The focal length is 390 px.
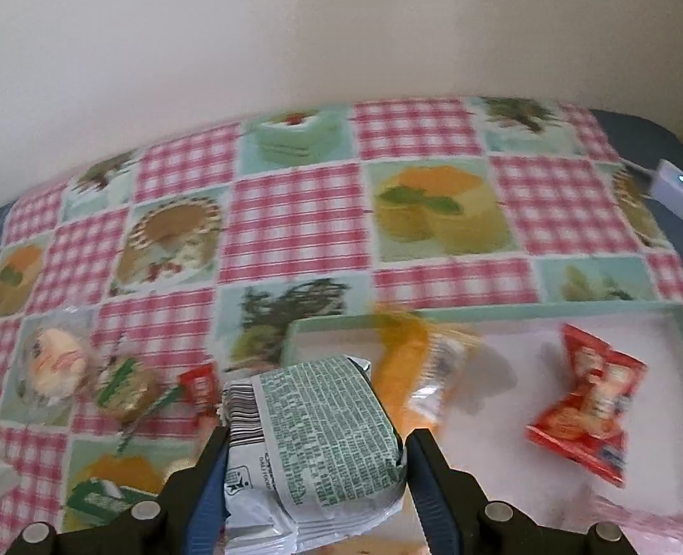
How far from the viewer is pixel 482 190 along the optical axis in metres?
0.324

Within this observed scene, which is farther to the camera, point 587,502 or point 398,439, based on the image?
point 587,502

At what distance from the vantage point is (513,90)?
0.399 m

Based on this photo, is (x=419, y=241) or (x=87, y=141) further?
(x=87, y=141)

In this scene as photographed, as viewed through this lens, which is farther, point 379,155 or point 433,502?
point 379,155

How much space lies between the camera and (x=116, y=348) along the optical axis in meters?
0.277

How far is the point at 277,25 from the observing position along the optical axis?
0.352 m

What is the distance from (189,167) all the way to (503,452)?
38.4cm

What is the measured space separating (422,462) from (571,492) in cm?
16.4

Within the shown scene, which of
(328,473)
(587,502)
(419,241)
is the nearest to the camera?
(328,473)

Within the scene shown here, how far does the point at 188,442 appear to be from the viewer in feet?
0.739

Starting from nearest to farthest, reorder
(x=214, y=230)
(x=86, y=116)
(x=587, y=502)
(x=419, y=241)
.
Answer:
(x=587, y=502), (x=419, y=241), (x=214, y=230), (x=86, y=116)

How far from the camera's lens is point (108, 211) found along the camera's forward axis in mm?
377

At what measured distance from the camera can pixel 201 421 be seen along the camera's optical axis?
224 millimetres

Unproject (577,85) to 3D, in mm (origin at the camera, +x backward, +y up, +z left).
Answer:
(-383, 251, -295)

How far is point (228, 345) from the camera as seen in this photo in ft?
0.870

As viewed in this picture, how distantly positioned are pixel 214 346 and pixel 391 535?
0.574 ft

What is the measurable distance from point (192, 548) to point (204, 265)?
275 mm

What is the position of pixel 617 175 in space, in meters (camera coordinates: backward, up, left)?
(-0.324, 0.117, -0.287)

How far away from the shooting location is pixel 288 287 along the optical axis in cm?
28.8

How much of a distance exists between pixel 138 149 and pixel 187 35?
15.4 centimetres

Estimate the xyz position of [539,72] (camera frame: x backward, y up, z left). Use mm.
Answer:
(-379, 253, -237)

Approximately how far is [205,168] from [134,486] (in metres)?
0.306
